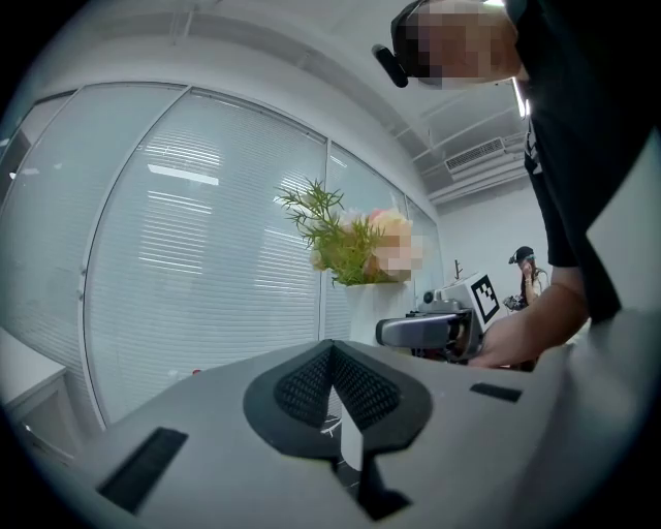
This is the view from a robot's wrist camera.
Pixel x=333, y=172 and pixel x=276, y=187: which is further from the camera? Pixel x=333, y=172
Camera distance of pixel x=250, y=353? About 23.1 inches
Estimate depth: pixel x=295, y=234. About 31.7 inches
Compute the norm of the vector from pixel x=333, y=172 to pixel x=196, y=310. About 45.5 inches
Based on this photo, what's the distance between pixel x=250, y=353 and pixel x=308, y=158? About 46.6 inches
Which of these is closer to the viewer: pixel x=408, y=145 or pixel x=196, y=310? Pixel x=196, y=310
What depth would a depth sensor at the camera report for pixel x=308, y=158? About 36.8 inches
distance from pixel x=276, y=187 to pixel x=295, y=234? About 11.3 inches
